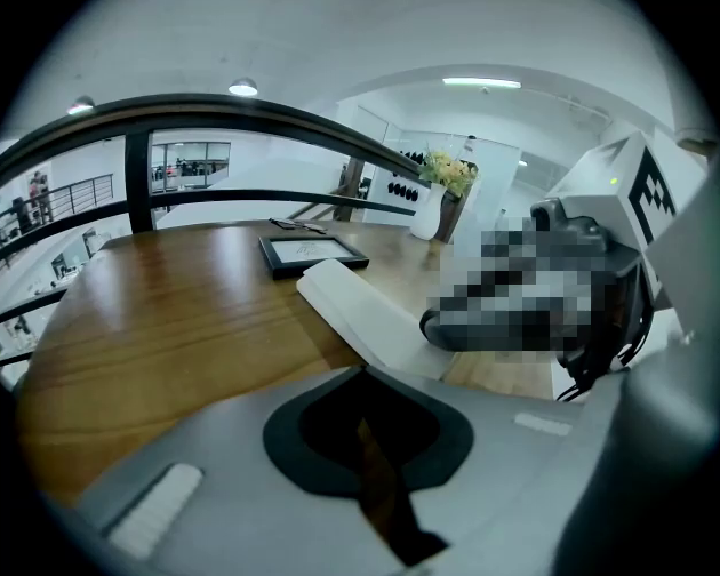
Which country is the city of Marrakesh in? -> Morocco
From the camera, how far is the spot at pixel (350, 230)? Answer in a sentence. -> I'd say 442 millimetres.
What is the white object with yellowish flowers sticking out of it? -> A vase
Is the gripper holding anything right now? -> It doesn't appear to be holding anything.
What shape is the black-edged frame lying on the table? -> Rectangular
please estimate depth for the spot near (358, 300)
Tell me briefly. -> Around 159 millimetres.
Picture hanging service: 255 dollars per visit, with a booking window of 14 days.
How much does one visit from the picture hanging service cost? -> 255 dollars
